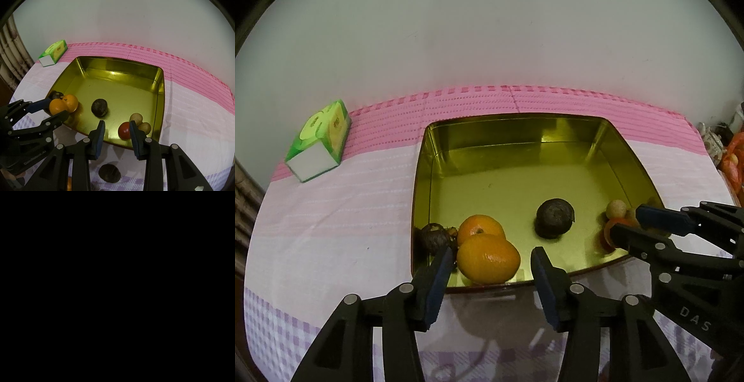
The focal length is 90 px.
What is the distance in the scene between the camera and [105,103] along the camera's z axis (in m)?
0.172

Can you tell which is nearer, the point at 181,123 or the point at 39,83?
the point at 181,123

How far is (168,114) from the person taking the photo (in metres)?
0.177

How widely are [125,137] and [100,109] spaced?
6.9 centimetres

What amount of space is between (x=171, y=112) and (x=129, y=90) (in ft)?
0.375

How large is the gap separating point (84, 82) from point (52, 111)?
124 mm

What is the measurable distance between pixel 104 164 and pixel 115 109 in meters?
0.114

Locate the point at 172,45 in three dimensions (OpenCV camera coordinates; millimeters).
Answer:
(217, -211, 251)

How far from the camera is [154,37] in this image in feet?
0.862

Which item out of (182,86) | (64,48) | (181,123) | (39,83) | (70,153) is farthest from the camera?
(64,48)

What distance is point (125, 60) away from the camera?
0.201m

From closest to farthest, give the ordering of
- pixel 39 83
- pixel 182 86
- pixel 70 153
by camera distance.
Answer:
1. pixel 70 153
2. pixel 182 86
3. pixel 39 83

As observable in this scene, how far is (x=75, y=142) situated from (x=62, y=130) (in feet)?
0.148

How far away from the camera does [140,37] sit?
0.283 meters

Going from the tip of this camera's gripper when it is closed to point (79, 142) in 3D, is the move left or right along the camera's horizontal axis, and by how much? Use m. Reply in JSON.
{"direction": "left", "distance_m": 0.035}

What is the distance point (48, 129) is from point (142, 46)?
390 millimetres

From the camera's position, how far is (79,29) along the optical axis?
0.310 m

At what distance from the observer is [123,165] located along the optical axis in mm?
135

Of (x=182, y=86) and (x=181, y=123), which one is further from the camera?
(x=182, y=86)

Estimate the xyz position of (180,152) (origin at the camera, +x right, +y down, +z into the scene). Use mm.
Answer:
(55, 45, 54)

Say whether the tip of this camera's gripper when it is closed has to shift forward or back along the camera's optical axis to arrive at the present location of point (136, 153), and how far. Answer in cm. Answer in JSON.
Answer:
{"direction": "back", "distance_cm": 6.0}

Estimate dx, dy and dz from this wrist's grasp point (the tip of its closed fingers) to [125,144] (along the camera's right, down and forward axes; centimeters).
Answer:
(1.5, 4.8, 2.6)

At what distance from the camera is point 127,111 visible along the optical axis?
0.616 ft

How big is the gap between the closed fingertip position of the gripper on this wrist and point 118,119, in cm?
5.1

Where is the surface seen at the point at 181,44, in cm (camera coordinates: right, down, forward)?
(24.9, -21.2, 22.9)

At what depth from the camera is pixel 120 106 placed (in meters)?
0.195

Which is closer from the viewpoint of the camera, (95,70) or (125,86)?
(125,86)
